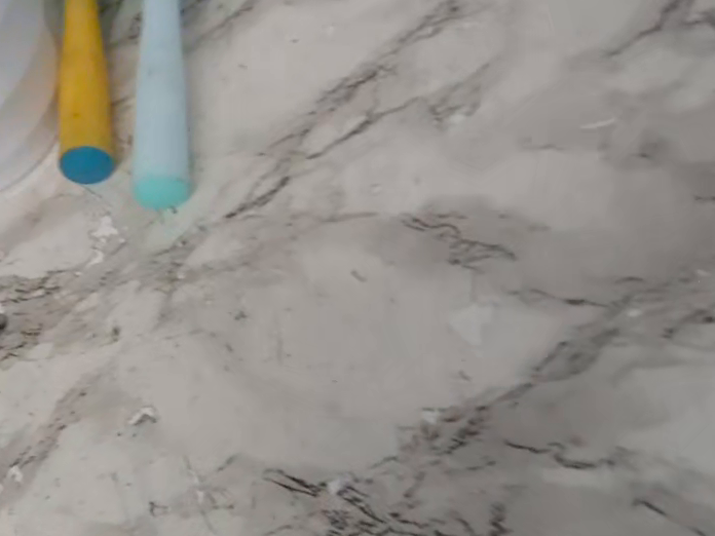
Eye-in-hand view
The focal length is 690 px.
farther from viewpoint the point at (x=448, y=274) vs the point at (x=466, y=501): the point at (x=448, y=274)
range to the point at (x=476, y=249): 26.5 centimetres
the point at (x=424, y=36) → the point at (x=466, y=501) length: 18.1 centimetres
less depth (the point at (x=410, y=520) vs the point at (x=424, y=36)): the point at (x=410, y=520)
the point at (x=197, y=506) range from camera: 23.5 centimetres
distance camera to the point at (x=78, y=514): 24.1 centimetres
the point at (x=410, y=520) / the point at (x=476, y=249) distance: 9.3 centimetres
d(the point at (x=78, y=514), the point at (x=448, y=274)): 16.1 centimetres
